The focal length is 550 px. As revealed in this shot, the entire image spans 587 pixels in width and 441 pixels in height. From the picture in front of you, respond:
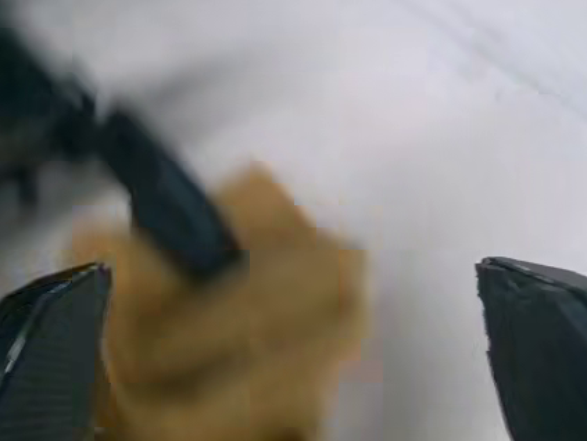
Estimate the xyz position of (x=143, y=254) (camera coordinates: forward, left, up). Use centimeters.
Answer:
(15.2, 4.3, -1.0)

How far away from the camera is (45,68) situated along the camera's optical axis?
14.2cm

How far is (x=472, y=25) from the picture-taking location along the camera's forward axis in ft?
0.983

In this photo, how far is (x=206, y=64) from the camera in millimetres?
234

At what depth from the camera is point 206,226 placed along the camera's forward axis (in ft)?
0.506

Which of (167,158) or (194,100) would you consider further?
(194,100)

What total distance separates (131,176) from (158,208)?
1.3 cm

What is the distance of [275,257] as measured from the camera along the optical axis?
157 mm

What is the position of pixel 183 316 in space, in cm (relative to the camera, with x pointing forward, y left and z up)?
(14.1, 2.9, -2.6)

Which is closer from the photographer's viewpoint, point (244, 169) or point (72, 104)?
point (72, 104)

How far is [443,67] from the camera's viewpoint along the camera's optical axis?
27.3cm

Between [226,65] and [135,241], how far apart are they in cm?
11.3

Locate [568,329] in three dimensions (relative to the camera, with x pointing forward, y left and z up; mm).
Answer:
(73, -35, -14)

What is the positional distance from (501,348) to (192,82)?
0.563ft

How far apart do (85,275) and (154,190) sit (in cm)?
7.0

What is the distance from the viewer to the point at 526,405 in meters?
0.085

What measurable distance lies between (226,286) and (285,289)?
0.052 feet

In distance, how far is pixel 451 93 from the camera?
262 millimetres

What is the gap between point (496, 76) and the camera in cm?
27.7

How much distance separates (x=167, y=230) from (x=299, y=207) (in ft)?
0.184
